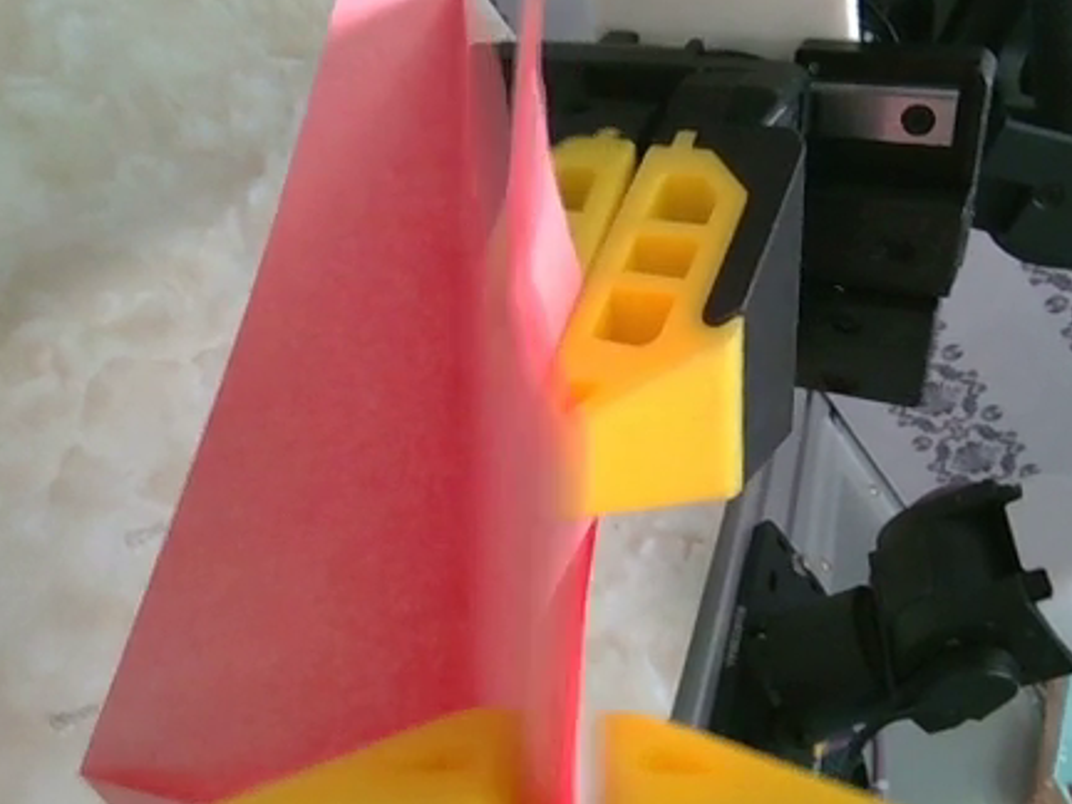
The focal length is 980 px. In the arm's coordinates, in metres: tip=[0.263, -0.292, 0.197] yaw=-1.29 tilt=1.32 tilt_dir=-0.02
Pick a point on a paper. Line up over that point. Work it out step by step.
Paper: at (398, 348)
Spot straight below the gripper: below the picture
Offset right in the picture ~ -0.015 m
Offset up in the picture ~ 0.053 m
Picture right, in the arm's axes = (cos(yaw), sin(yaw)) = (cos(-1.29), sin(-1.29)) = (0.277, -0.961)
Picture up, in the arm's axes = (-sin(yaw), cos(yaw)) = (0.961, 0.277)
Move = offset right * picture right + offset up * picture up = -0.015 * (0.277, -0.961) + 0.053 * (0.961, 0.277) = (0.047, 0.029) m
Target = tip + move = (0.263, -0.292) + (0.047, 0.029) = (0.310, -0.263) m
Distance to move = sqrt(0.047**2 + 0.029**2) = 0.055 m
Lined up before the move (within 0.02 m)? 0.055 >= 0.02, so no
